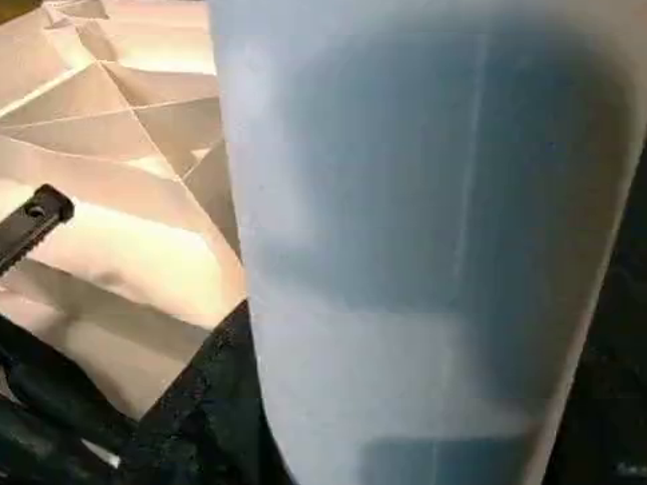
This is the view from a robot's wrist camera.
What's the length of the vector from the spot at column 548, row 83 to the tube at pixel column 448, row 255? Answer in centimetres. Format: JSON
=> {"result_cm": 1.7}
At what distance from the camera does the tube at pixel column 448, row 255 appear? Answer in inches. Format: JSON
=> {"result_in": 1.9}
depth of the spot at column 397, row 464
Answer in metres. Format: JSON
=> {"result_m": 0.061}
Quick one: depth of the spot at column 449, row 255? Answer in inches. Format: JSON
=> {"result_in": 1.9}
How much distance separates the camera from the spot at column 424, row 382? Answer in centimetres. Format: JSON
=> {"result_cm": 5.5}
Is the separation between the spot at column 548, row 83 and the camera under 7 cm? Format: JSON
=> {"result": true}
